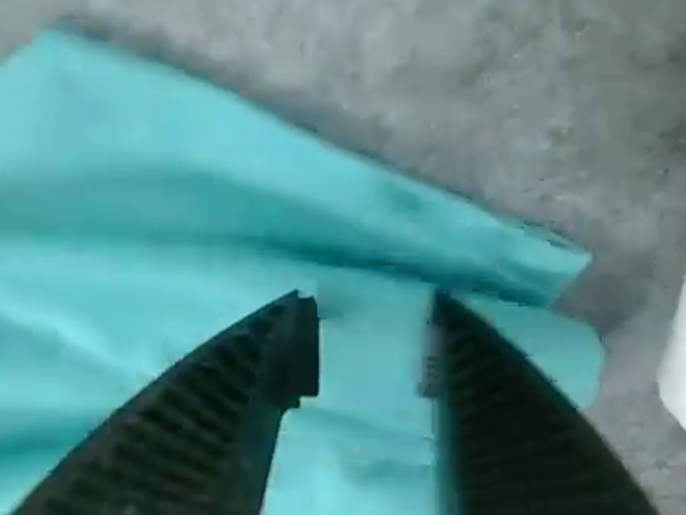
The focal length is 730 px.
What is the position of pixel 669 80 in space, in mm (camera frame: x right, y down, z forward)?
(54, -30, 121)

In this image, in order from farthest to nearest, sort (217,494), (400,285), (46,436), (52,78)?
1. (46,436)
2. (400,285)
3. (52,78)
4. (217,494)

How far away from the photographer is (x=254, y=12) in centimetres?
11.9

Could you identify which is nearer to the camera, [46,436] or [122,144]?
[122,144]

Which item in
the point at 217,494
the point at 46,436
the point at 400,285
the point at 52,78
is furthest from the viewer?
the point at 46,436

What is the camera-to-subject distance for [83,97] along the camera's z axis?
128mm

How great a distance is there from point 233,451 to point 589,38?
0.084 metres

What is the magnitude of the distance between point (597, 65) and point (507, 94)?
15 mm

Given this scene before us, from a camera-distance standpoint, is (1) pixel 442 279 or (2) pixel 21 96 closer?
(2) pixel 21 96

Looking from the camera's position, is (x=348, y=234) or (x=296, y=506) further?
(x=296, y=506)

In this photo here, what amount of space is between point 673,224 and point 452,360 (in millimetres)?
58

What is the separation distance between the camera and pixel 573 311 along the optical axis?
0.157 meters

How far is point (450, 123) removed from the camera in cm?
12.9

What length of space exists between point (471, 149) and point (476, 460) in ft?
0.198

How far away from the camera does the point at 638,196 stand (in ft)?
0.448

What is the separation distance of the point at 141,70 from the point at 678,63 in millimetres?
90

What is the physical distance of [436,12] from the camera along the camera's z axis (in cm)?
11.6

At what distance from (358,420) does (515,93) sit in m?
0.088

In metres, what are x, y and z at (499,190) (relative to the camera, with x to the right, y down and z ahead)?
(0.030, -0.013, 0.138)

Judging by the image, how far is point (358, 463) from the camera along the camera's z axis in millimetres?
194

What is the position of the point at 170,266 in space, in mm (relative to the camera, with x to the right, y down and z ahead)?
(-35, 2, 149)

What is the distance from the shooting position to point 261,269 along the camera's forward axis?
147 mm

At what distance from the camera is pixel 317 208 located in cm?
14.1
